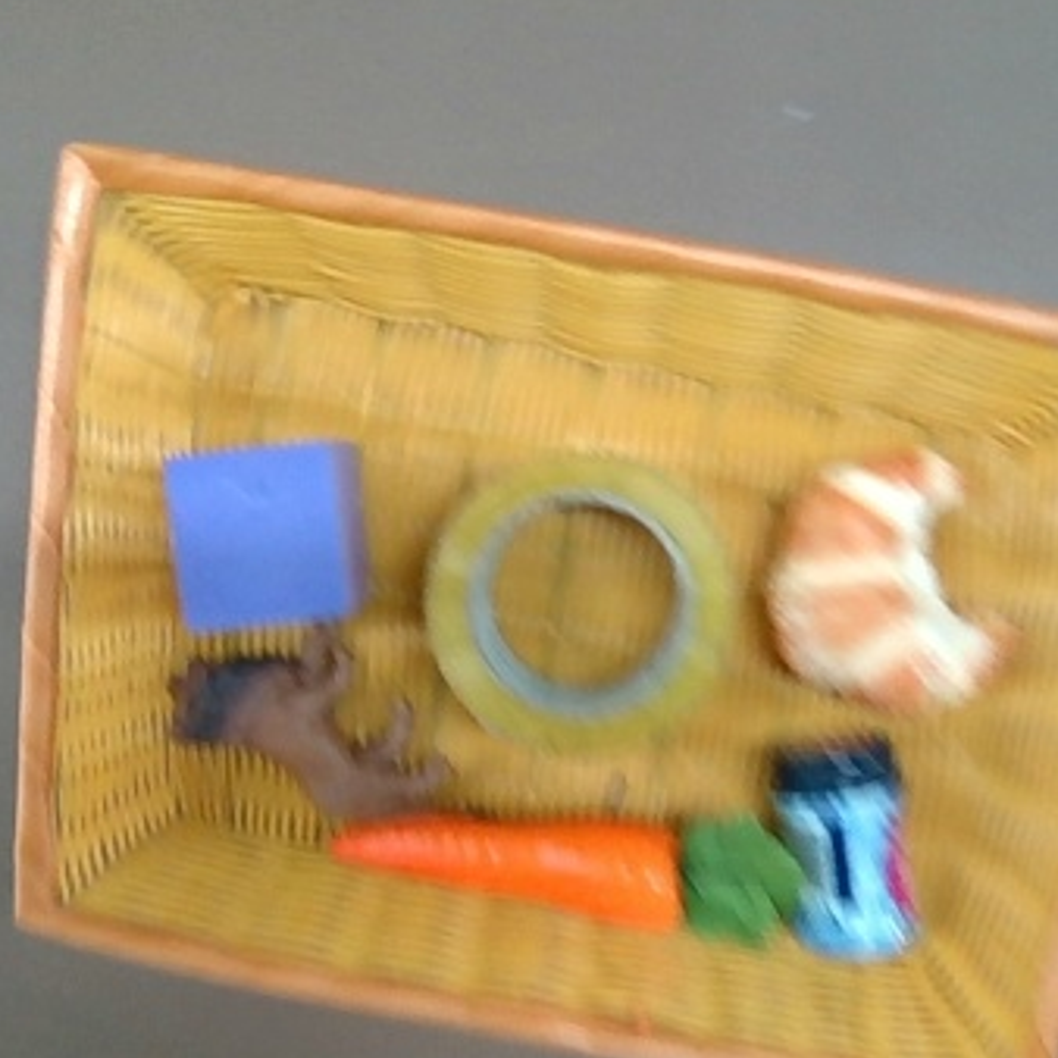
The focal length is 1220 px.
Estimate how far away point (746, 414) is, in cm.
46.5
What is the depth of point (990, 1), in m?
0.440
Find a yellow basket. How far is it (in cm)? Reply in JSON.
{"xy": [233, 305], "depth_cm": 45.0}
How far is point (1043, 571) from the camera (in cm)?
45.8
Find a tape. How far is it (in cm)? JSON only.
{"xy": [518, 702], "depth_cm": 45.2}
